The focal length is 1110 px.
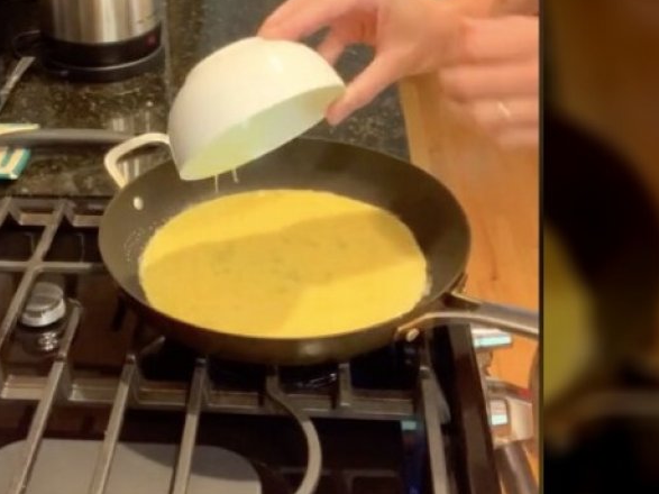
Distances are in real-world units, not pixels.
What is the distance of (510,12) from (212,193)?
9.7 inches

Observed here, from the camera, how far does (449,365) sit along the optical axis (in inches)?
27.2

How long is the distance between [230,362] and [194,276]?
69 millimetres

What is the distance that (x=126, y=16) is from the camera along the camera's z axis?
41.2 inches

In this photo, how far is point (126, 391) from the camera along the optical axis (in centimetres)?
63

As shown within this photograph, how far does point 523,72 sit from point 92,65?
0.48m

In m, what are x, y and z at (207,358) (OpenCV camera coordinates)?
(-0.07, 0.07, 0.67)

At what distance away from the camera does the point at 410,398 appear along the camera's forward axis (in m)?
0.66

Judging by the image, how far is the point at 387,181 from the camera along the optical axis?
0.81m

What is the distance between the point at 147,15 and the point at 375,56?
28 centimetres

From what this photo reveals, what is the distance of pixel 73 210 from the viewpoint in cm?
84

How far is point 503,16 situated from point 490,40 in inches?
1.7

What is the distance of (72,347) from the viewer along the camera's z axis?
0.70 meters

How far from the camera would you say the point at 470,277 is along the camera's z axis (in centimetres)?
81

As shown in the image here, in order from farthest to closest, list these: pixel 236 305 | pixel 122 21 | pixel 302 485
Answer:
pixel 122 21
pixel 236 305
pixel 302 485

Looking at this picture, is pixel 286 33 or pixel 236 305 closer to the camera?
pixel 236 305

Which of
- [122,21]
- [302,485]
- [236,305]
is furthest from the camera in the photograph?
[122,21]

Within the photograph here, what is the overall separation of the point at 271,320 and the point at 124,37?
19.2 inches

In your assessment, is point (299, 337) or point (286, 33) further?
point (286, 33)

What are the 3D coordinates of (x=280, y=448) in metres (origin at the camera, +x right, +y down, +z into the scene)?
(-0.03, 0.12, 0.64)

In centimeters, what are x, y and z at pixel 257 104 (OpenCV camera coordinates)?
(-4, -8, 65)

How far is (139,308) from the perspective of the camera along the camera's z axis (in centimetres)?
64

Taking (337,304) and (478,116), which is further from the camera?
(478,116)
